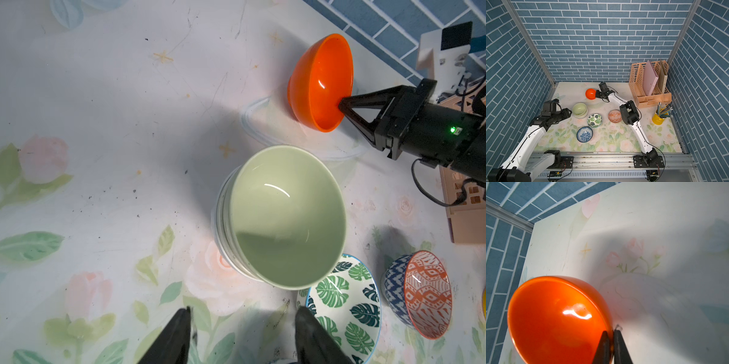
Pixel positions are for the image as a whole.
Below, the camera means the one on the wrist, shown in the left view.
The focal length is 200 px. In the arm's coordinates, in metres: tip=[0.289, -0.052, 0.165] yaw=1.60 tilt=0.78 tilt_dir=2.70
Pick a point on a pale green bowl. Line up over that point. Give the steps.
Pale green bowl: at (286, 217)
Going straight down, the gripper lands at: (187, 268)
Gap right in the picture ≈ 0.093 m
Gap up in the picture ≈ 0.052 m
Picture right, in the arm's axes = (cos(yaw), sin(yaw)) = (cos(1.60), sin(1.60)) = (-0.029, 1.000)
Picture up, in the arm's axes = (-sin(yaw), cos(yaw)) = (-1.000, -0.029)
Move = gap right * picture right + gap up * picture up = 0.093 * (-0.029, 1.000) + 0.052 * (-1.000, -0.029) = (-0.055, 0.091) m
Goal = tip + move = (0.289, -0.052) + (-0.055, 0.091) = (0.234, 0.039) m
Distance to move = sqrt((-0.055)^2 + 0.091^2) = 0.106 m
Lined up already (within 0.02 m)? 0.106 >= 0.02, so no
